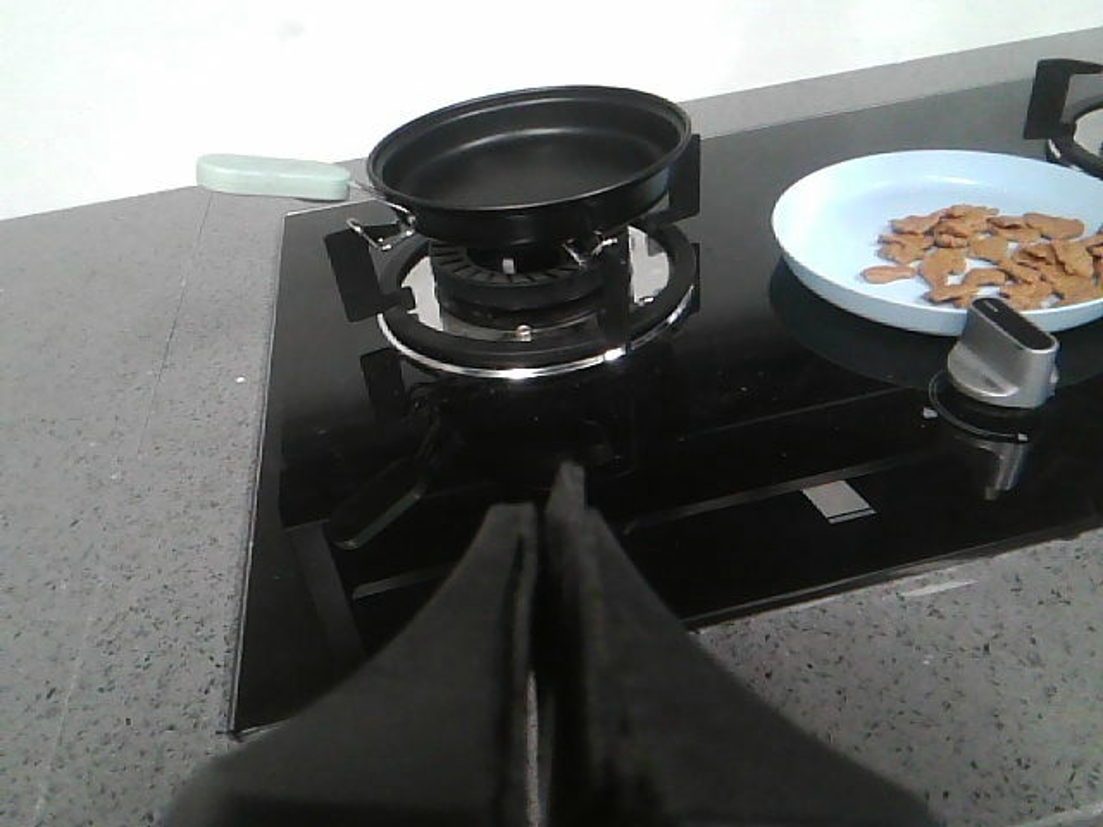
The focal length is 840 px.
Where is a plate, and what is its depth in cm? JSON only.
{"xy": [843, 217], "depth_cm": 49.4}
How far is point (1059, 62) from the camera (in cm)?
51.4
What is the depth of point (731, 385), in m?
0.390
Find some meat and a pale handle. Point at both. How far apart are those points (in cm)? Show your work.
Meat: pixel (984, 250), depth ≈ 44.1 cm
Pale handle: pixel (269, 174), depth ≈ 36.0 cm
Offset across the image ≈ 34.4 cm
Depth offset = 44.1 - 36.0 = 8.1 cm
Total distance = sqrt(offset across the image^2 + depth offset^2) = sqrt(34.4^2 + 8.1^2) = 35.3 cm
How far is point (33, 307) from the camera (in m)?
0.537
